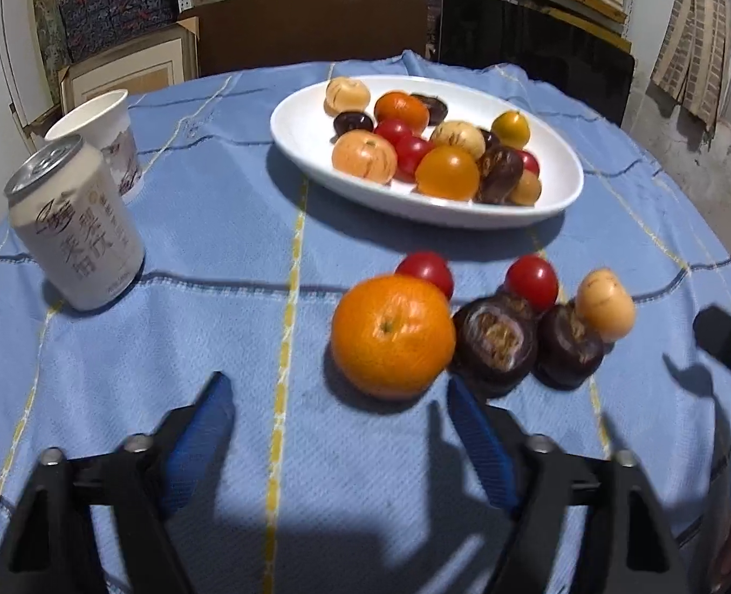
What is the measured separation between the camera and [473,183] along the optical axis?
0.604 ft

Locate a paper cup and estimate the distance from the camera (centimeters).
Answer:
(101, 133), 15.0 centimeters

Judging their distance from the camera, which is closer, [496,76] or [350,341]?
[350,341]

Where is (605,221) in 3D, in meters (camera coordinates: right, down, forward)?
(0.214, -0.065, 0.232)

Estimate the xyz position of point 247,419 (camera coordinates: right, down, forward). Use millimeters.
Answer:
(-48, 51, 125)

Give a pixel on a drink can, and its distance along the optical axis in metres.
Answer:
(76,230), 0.111 metres

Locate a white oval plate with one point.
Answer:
[311, 152]

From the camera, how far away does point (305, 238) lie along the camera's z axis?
186mm

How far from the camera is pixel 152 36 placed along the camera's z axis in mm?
709

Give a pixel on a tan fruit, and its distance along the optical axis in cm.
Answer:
(605, 306), 13.9 cm

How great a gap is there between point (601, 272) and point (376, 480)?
15.2cm

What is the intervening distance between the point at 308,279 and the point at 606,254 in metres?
0.220

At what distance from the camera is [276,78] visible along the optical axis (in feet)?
1.270

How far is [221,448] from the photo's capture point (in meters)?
0.116

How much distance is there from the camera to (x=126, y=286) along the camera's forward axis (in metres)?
0.155

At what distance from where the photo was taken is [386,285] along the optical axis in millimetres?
118

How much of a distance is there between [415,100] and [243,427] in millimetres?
259

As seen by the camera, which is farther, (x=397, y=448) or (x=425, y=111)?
(x=425, y=111)

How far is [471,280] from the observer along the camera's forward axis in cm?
17.7

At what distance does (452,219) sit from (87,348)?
212mm

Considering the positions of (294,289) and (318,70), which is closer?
(294,289)
